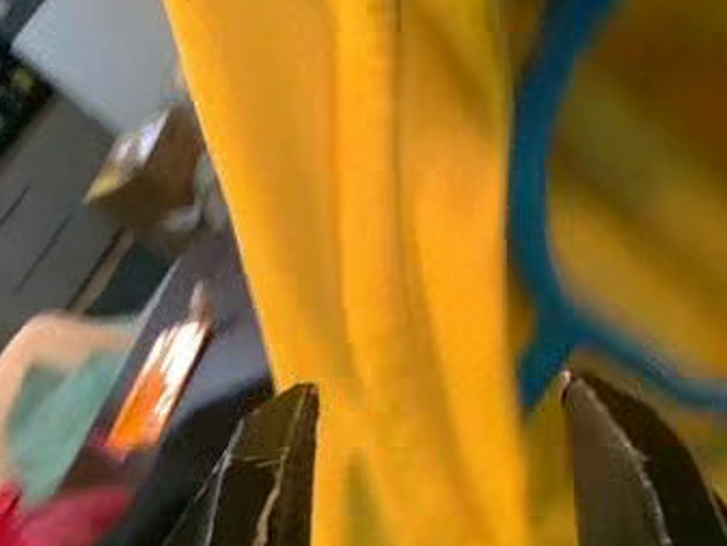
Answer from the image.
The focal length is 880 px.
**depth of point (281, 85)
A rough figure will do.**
roughly 0.10m

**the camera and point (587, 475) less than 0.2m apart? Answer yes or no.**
yes

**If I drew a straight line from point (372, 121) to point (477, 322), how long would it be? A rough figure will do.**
roughly 0.03m

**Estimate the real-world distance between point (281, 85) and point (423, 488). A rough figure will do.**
roughly 0.05m

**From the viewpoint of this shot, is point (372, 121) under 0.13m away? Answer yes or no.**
yes

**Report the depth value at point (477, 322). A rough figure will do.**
roughly 0.10m

